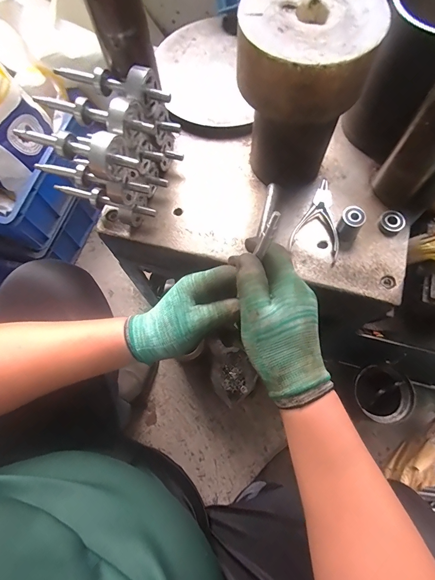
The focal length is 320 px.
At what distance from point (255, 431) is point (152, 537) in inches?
20.77

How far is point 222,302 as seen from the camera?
35.1 cm

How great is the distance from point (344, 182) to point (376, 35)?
22.4 cm

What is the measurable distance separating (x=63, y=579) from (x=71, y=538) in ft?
0.093

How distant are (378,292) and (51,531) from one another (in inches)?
17.53

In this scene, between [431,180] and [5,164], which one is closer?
[431,180]

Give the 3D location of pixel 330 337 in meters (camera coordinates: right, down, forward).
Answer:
(0.205, 0.086, 0.585)

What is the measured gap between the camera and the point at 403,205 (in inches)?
19.38

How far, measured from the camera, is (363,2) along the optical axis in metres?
0.324

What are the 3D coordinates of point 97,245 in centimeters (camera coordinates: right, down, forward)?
(-36.6, -13.6, 98.6)

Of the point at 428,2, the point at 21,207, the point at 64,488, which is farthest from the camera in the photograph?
the point at 21,207

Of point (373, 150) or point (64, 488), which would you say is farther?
point (373, 150)

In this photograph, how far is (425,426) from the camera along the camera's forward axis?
73.4 cm

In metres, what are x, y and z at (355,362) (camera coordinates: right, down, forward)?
(0.345, 0.181, 0.809)

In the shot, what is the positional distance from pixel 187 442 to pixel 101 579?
0.581 meters

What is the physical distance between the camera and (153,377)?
0.839 meters

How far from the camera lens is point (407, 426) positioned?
0.764 m

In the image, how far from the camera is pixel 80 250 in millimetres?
967

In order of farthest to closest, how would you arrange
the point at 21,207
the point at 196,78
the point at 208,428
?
the point at 208,428 > the point at 21,207 > the point at 196,78

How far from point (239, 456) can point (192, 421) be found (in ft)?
0.461

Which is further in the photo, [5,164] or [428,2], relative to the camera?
[5,164]

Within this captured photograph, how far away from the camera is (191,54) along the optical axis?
0.585 metres

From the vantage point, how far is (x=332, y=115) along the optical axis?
0.355m
